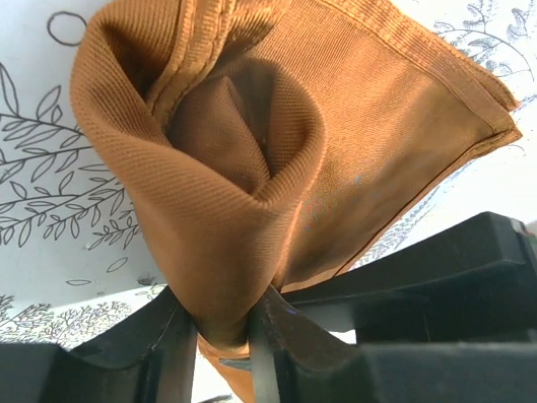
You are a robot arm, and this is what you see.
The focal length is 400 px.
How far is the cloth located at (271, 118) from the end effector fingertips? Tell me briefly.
roughly 0.071 m
